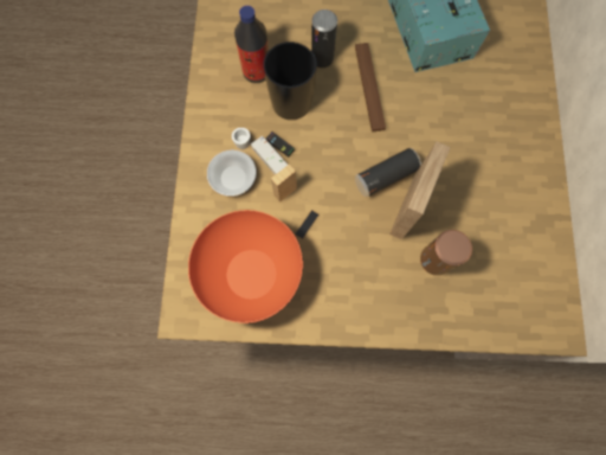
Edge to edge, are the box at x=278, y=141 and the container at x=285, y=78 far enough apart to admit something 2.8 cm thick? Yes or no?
Yes.
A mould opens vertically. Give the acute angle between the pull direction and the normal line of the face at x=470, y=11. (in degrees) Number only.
0
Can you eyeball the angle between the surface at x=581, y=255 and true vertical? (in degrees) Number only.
1
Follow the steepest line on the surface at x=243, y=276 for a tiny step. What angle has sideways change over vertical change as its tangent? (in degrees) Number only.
90
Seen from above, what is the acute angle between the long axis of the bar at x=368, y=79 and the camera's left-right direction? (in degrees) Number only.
82
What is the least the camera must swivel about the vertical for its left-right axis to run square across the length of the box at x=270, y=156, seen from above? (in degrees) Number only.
39
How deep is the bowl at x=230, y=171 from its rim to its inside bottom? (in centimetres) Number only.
3.0
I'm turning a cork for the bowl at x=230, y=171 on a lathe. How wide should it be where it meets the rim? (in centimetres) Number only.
9.8
